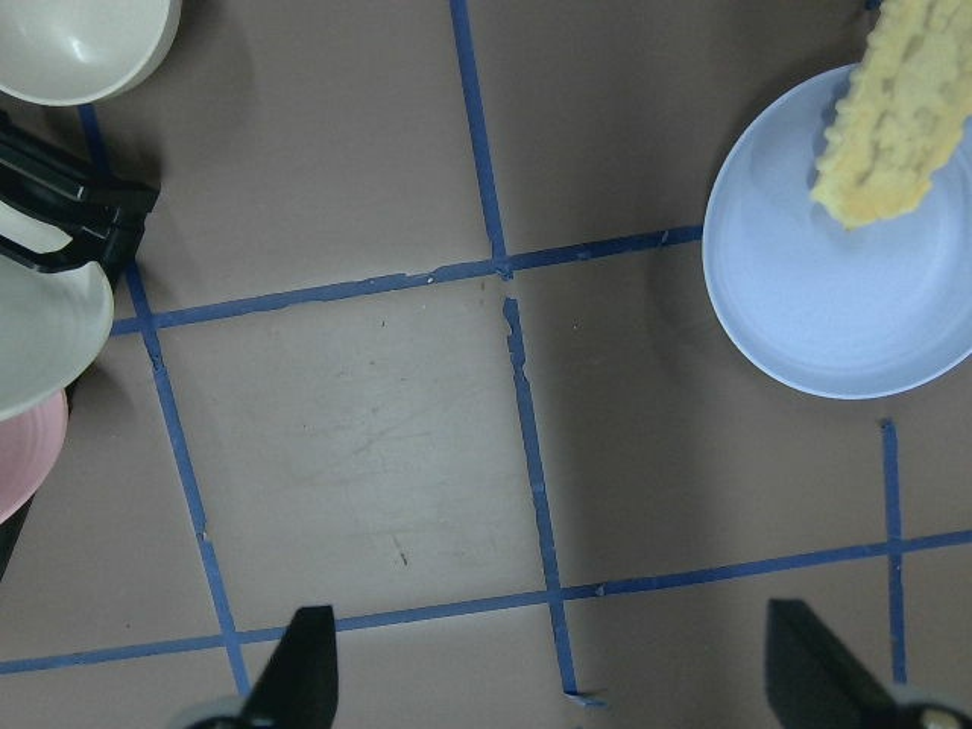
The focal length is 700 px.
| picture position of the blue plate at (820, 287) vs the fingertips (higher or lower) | Higher. |
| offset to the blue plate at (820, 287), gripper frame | Right: 198 mm, up: 77 mm, forward: 297 mm. |
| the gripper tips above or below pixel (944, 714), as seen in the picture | Above. |
